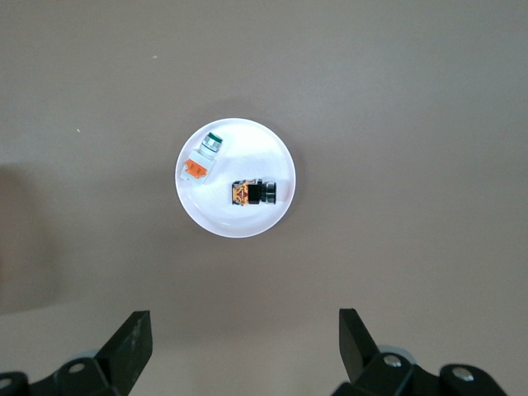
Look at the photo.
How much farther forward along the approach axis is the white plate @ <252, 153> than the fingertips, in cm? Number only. 34.6
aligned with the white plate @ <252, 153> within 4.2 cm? No
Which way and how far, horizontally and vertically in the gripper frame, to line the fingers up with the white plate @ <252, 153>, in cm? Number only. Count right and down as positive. -0.7, -9.2
